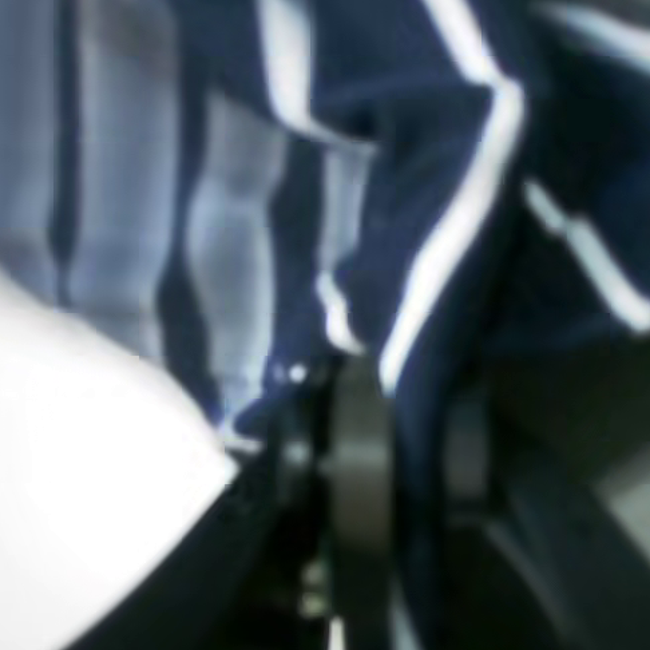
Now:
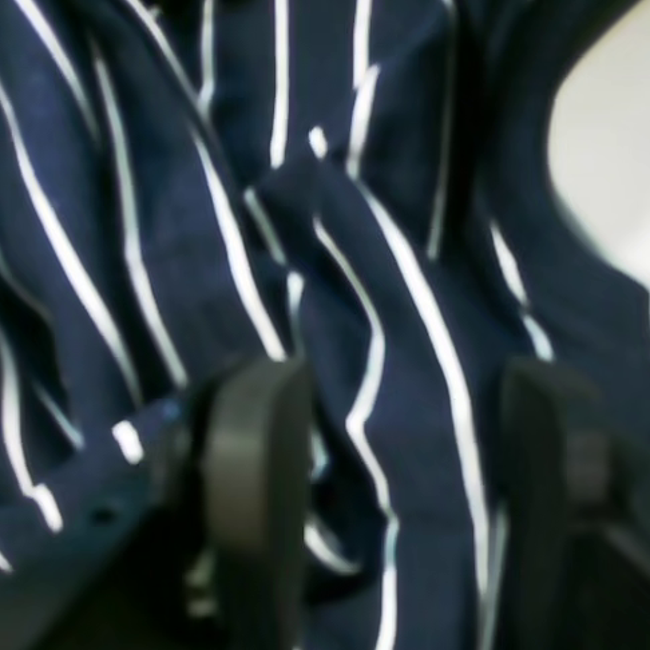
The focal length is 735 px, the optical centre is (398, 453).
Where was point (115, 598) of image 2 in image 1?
on the gripper
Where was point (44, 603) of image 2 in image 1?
on the gripper
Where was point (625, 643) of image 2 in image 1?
on the gripper
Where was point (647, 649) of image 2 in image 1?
on the gripper
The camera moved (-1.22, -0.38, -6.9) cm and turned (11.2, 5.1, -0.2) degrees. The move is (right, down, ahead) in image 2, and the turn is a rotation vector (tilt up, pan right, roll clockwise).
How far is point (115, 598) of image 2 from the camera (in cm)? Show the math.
In image 1: it moves with the camera, so can't triangulate
Depth by eye ≈ 7.6 cm
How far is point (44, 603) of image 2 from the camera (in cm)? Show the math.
In image 1: it moves with the camera, so can't triangulate
Depth by eye ≈ 6.9 cm
